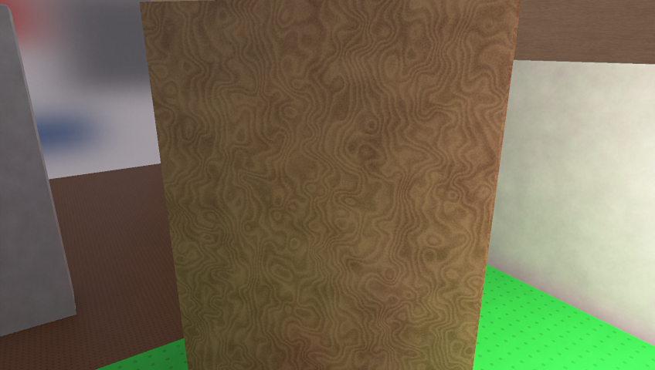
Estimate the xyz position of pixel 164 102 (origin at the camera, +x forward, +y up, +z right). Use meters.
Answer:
(0.393, 0.077, -0.152)

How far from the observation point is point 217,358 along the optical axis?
18.88 inches

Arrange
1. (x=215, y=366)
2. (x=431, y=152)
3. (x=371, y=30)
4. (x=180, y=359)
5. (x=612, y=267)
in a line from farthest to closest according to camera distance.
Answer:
(x=612, y=267) > (x=180, y=359) > (x=215, y=366) > (x=431, y=152) > (x=371, y=30)

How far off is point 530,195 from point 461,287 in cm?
58.5

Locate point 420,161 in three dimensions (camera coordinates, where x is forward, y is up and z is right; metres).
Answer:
(0.368, 0.021, 0.081)

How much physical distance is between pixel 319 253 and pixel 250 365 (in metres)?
0.168

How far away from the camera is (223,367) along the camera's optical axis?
0.482 m

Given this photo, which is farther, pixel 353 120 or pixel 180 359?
pixel 180 359

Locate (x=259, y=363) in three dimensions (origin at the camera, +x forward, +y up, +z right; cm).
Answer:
(47.1, -20.0, -7.6)

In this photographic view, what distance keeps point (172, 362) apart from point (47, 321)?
1.799 metres

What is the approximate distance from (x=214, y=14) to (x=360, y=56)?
0.130 metres

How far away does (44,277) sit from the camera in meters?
1.987

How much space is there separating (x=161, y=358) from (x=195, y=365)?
0.245 m

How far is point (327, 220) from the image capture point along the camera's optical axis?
0.402 meters

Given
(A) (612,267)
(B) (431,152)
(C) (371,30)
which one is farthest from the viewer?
(A) (612,267)

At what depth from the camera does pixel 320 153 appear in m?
0.382

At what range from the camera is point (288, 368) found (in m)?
0.466

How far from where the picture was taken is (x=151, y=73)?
1.268 feet

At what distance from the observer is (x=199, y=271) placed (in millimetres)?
446

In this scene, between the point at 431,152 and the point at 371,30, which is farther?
the point at 431,152

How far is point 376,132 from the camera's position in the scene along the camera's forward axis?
1.205ft

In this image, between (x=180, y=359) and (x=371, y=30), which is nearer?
(x=371, y=30)

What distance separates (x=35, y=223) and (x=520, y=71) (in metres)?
2.054
